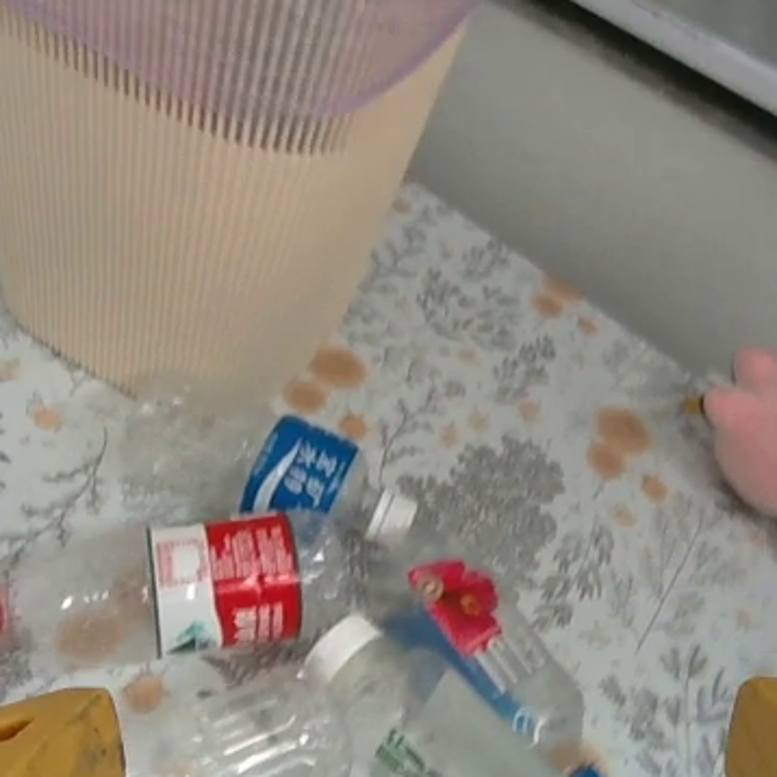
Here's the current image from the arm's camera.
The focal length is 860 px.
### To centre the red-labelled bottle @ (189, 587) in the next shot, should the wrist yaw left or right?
Left

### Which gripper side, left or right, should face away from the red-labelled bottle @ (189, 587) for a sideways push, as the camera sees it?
Right

